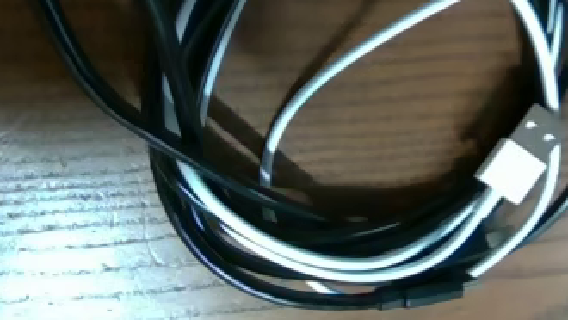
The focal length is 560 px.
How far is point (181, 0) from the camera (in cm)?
12.1
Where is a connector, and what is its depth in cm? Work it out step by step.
Pixel: (513, 167)
Edges: (495, 192), (553, 115)
Size in pixels = √((553 - 495)² + (192 - 115)²) = 96 px
True size ≈ 2.8 cm
Distance = focal length × true size / size in pixels = 560 × 2.8 / 96 = 16.3 cm
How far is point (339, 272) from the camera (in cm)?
15.4
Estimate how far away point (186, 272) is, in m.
0.150
